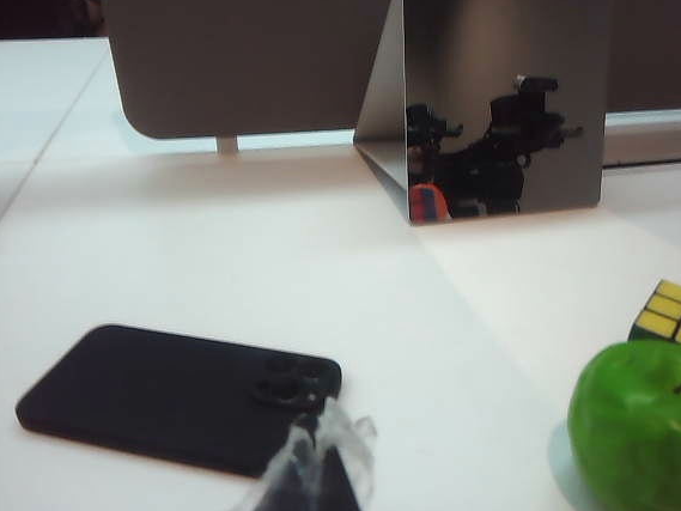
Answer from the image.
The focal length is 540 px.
Input: To widen the gap between the black phone at 210,403 and the green apple at 654,413, which way in the picture should the black phone at 210,403 be slid, left or right?
Output: Left.
Input: Sorting the black phone at 210,403 and the green apple at 654,413 by pixel x in descending order, which comes first, the black phone at 210,403 or the green apple at 654,413?
Output: The green apple.
